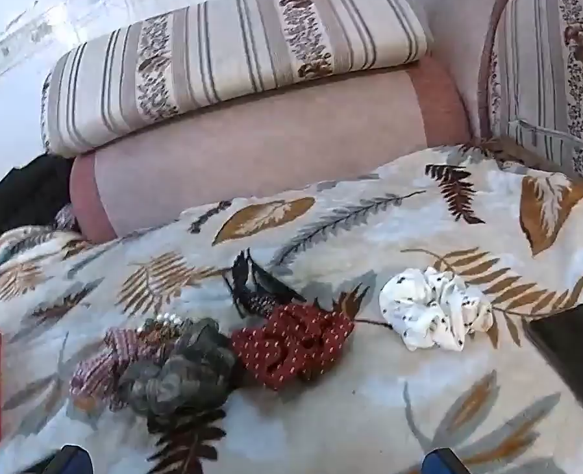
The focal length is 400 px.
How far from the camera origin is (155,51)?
0.690m

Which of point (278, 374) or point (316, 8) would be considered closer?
point (278, 374)

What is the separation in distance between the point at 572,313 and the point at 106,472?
39.1cm

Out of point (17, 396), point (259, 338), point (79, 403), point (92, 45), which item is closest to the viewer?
point (259, 338)

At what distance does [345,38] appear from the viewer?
2.050 ft

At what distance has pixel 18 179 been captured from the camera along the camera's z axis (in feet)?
2.823

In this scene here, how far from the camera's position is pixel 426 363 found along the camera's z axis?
0.880 ft

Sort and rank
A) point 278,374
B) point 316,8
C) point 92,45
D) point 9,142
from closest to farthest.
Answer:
point 278,374 < point 316,8 < point 92,45 < point 9,142

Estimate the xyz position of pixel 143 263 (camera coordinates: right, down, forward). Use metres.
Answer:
(-0.213, 0.033, 0.548)

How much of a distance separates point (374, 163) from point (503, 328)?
474 millimetres

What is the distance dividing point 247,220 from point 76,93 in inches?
18.20

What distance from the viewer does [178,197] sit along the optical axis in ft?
2.410

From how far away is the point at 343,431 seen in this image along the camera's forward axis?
23.2 centimetres

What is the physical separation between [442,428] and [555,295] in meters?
0.187

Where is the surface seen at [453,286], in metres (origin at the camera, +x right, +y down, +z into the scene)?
(0.128, 0.034, 0.296)

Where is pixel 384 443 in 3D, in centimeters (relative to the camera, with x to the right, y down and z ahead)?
(6.0, 12.3, 21.6)

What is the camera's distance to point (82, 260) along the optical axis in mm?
637

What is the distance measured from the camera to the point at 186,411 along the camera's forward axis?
0.278 metres

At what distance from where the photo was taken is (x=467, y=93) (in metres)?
0.700

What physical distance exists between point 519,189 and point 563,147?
0.123 meters

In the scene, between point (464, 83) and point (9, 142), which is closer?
point (464, 83)

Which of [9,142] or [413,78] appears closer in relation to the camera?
[413,78]

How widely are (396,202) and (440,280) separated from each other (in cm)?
24.1
